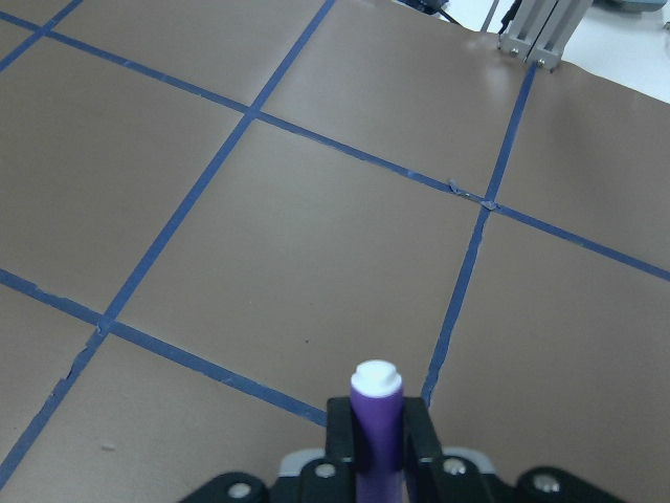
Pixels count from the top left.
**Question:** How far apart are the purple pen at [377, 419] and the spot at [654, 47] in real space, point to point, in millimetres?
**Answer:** The distance separating the purple pen at [377, 419] and the spot at [654, 47] is roughly 793 mm.

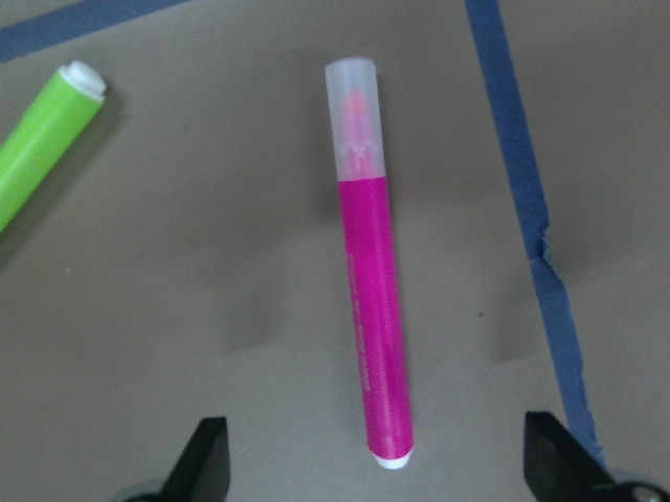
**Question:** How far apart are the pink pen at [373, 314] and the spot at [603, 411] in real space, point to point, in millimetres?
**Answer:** The distance separating the pink pen at [373, 314] and the spot at [603, 411] is roughly 90 mm.

